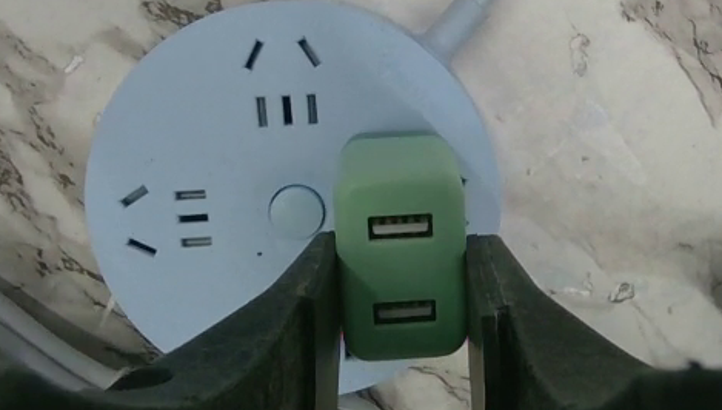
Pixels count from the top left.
**Question:** distance camera the surface at (648, 250)
A: 21 cm B: 10 cm
**Answer:** A

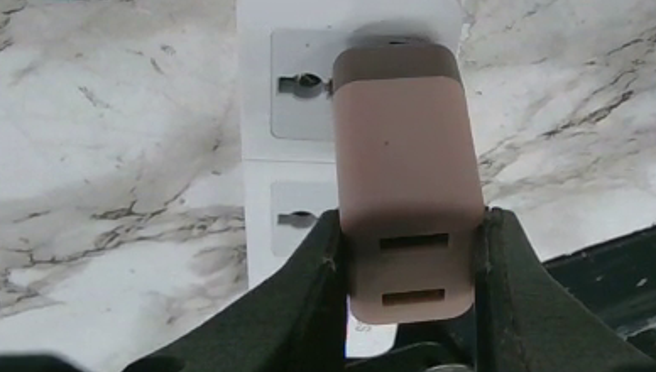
**Question:** distance camera the surface at (389, 296)
A: 14 cm B: 30 cm C: 63 cm D: 7 cm
**Answer:** A

